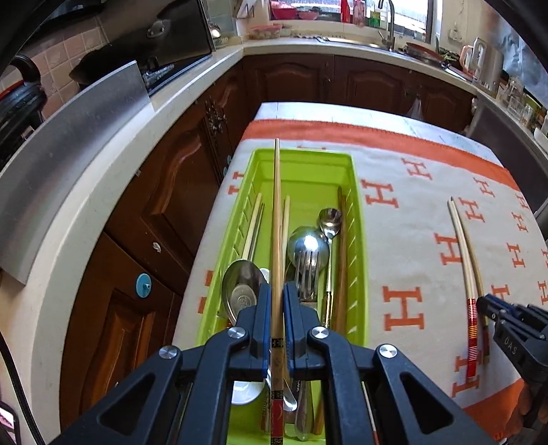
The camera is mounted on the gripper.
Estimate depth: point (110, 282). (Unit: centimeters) Depth: 20.9 cm.
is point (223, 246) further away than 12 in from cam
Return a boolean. False
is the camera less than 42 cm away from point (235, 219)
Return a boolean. True
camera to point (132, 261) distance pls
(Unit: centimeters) The depth is 25.8 cm.
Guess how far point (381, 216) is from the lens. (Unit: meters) It's roughly 0.242 m from the lens.
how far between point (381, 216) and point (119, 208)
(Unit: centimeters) My estimate is 32.7 cm.
